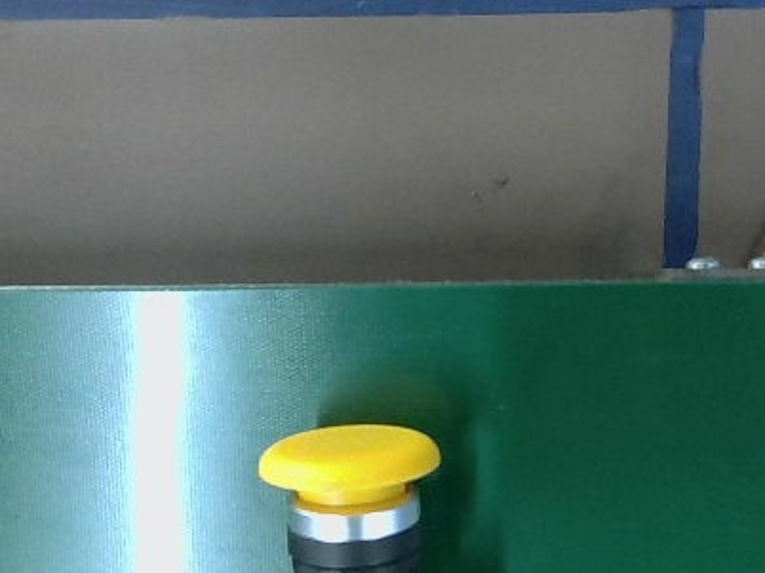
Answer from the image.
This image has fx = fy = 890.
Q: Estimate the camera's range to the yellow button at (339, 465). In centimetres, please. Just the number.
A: 18.9
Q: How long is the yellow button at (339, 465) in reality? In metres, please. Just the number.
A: 0.039
